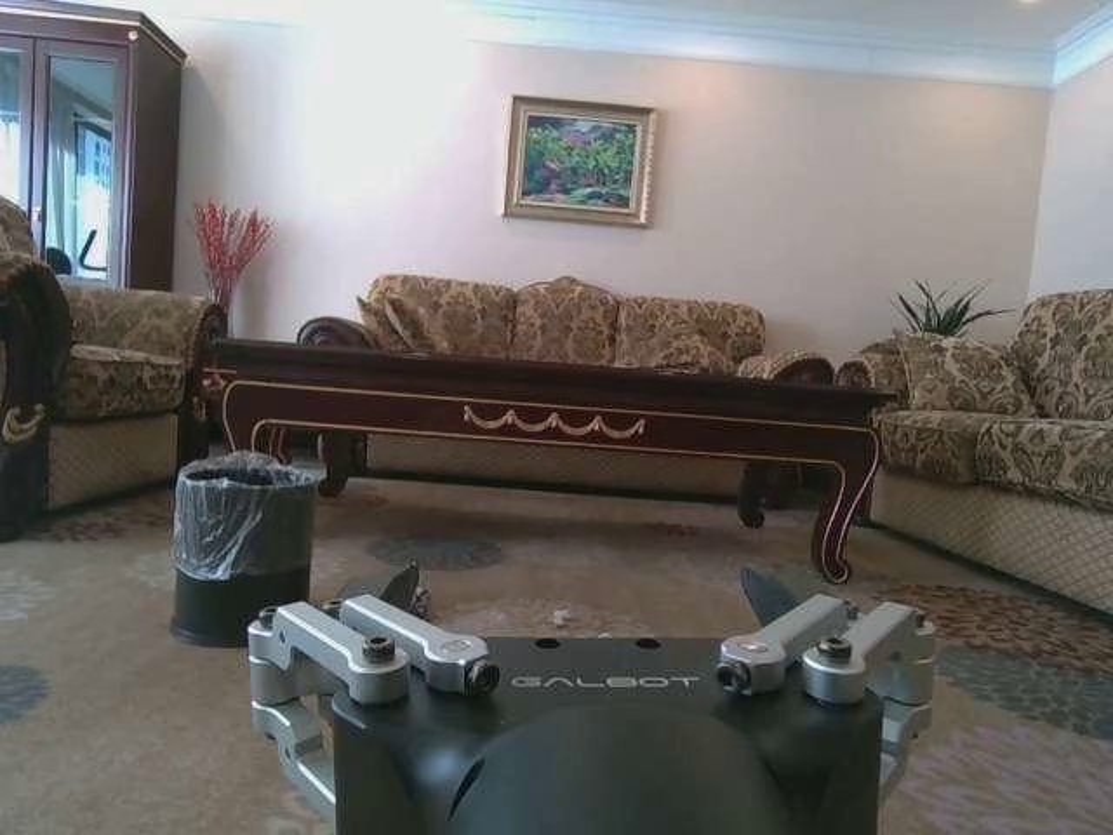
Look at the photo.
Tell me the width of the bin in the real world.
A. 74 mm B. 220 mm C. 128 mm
B. 220 mm

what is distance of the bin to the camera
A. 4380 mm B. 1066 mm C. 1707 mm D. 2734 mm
B. 1066 mm

